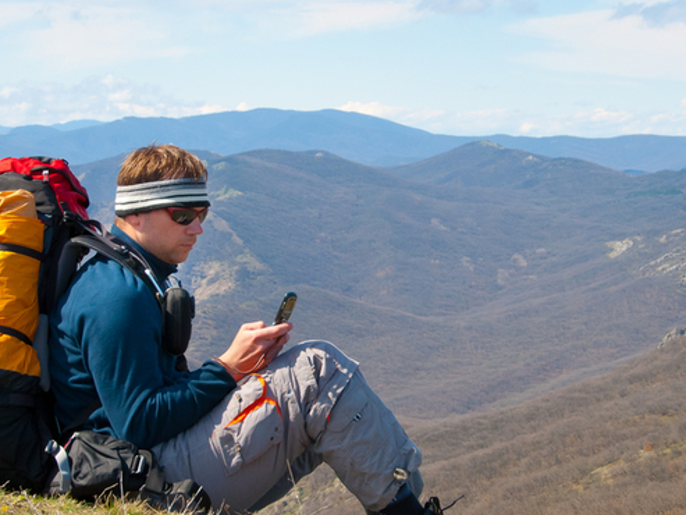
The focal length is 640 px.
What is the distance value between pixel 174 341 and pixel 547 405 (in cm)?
3660

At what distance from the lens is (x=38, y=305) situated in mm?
3219

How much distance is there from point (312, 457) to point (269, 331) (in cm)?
78

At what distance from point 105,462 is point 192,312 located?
2.68 ft

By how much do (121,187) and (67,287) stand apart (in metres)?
0.65

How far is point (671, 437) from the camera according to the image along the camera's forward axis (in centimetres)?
1705

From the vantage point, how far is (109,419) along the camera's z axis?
10.3 feet

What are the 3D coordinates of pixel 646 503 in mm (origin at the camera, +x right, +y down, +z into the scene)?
(5985, 4848, 12494)

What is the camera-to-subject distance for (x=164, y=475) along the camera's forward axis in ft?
10.5

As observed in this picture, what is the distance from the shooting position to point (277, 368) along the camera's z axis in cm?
335

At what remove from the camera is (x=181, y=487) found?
3.13 m

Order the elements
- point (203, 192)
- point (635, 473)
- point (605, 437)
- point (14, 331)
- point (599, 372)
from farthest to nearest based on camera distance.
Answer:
point (599, 372) > point (605, 437) > point (635, 473) > point (203, 192) > point (14, 331)

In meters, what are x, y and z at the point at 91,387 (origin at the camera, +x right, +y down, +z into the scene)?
(-1.26, 0.65, 3.24)

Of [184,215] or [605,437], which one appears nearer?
[184,215]

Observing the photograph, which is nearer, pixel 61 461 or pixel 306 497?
pixel 61 461

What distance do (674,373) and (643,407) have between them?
10.5 m

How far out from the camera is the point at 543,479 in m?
19.6

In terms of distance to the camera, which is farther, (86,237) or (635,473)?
(635,473)

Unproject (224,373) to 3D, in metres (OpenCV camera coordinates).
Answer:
(-0.60, 0.59, 3.29)

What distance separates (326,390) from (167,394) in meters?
0.78

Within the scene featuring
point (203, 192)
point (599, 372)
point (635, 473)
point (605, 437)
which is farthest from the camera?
point (599, 372)

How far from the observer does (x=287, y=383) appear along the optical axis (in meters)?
3.26

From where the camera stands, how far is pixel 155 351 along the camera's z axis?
123 inches
